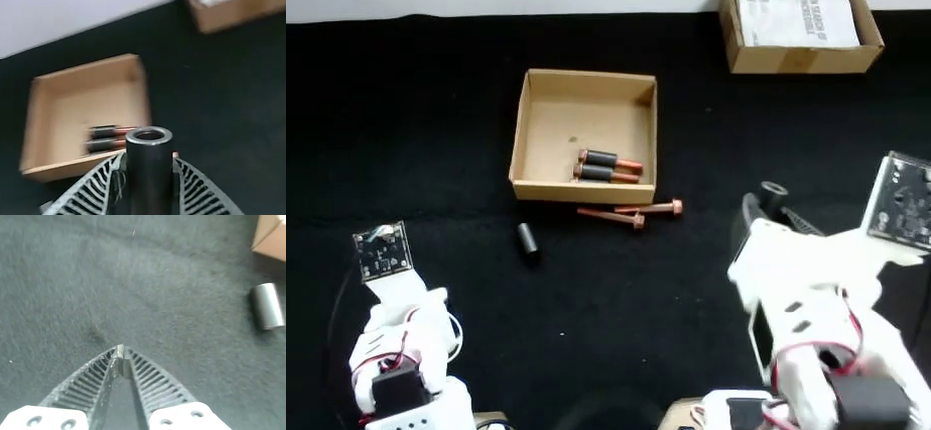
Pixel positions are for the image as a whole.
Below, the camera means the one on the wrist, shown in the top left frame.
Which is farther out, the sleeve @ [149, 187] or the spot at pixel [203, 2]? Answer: spot at pixel [203, 2]
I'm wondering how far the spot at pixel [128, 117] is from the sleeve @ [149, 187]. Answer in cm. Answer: 31.1
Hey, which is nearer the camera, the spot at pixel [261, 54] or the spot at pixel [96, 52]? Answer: spot at pixel [261, 54]
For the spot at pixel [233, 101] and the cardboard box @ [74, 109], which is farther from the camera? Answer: cardboard box @ [74, 109]
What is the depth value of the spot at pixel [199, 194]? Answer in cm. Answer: 10.5
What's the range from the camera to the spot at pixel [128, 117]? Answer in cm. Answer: 42.9
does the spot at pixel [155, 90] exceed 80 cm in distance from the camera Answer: No.
